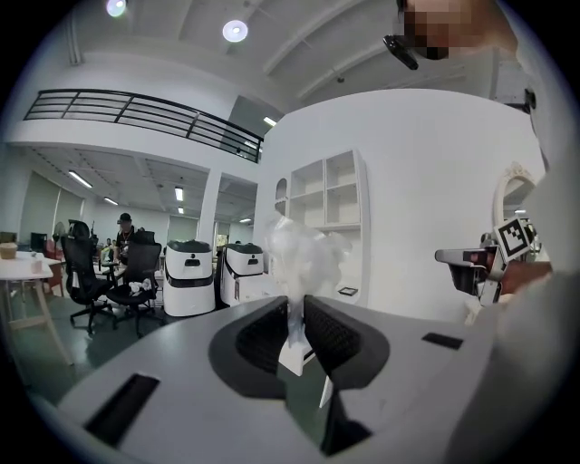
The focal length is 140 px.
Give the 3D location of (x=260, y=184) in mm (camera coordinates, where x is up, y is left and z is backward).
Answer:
(906, 639, -2573)

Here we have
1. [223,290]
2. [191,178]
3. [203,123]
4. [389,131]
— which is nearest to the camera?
[389,131]

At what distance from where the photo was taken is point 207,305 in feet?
4.342

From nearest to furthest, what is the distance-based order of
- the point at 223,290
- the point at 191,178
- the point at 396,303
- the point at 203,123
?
the point at 396,303
the point at 223,290
the point at 203,123
the point at 191,178

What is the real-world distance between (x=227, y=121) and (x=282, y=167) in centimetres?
183.8

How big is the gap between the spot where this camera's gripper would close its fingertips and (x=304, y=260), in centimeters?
2.8

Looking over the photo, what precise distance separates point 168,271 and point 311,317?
5.633 feet

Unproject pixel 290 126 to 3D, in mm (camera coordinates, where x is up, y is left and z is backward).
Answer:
(1855, 47, -2093)

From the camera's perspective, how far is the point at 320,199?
53.70 inches

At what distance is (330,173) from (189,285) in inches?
72.10

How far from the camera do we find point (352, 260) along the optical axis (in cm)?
113.2

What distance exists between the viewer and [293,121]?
204.6cm

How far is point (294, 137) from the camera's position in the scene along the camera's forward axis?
197.0 centimetres

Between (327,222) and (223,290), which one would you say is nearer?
(327,222)

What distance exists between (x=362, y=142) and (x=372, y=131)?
15.5 cm

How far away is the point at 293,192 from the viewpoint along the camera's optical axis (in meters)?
1.412

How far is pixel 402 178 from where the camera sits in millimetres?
886

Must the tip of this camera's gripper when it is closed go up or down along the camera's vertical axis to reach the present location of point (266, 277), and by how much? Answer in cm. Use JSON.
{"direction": "down", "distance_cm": 42.7}

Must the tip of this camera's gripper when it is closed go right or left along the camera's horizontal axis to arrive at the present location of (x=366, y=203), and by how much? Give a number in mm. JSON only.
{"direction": "right", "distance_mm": 569}

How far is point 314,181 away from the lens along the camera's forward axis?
1495 millimetres

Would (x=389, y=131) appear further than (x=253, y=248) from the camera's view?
No

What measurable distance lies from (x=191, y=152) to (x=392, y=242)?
2.989 m

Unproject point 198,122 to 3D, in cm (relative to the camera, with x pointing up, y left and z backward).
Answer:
(212.3, 187.0, -195.0)

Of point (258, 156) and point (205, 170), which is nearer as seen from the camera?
point (205, 170)

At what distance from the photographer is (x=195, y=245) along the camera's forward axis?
4.346 ft

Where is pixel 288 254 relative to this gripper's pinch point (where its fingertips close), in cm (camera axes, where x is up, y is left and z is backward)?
(3.3, 1.2, -0.4)

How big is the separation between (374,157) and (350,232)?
0.740 meters
